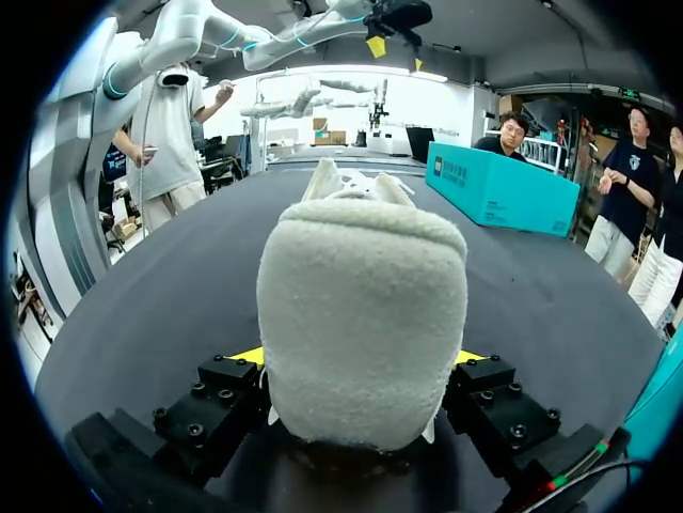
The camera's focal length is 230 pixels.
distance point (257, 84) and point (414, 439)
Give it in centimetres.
233.2
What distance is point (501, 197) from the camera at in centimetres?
34.1
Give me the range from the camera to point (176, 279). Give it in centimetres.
19.9
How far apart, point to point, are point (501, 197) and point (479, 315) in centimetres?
28.2
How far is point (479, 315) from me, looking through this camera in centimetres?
17.6
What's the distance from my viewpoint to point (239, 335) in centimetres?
15.0
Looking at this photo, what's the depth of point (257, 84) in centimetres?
139.4
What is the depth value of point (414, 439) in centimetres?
6.0
